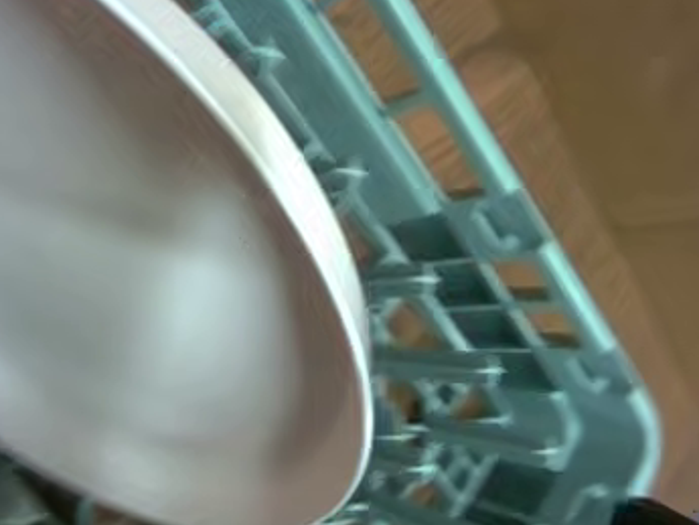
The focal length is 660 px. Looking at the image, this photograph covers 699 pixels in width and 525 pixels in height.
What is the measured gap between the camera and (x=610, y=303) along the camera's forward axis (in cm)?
48.1

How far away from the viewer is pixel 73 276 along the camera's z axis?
17.4cm

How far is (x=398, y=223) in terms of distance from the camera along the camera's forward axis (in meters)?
0.325

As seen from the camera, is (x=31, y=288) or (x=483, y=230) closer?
(x=31, y=288)

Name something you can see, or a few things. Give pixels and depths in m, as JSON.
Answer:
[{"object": "large white plate", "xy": [59, 234], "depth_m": 0.166}]

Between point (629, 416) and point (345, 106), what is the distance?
204 mm

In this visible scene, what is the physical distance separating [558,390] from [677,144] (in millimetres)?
178

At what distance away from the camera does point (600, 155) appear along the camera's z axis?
454 mm

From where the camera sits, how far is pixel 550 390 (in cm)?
35.4

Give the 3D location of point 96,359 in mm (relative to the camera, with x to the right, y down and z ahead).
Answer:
(-76, 29, 190)

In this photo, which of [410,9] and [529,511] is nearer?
[410,9]

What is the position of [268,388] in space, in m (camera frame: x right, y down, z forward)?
(-0.021, 0.032, 0.163)

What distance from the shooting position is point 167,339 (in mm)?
174

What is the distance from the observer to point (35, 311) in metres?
0.186

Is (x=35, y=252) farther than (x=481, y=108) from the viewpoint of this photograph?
No

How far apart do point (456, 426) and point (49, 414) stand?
0.755 ft

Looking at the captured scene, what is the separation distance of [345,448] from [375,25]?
174 millimetres

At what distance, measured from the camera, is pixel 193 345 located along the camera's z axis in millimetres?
171
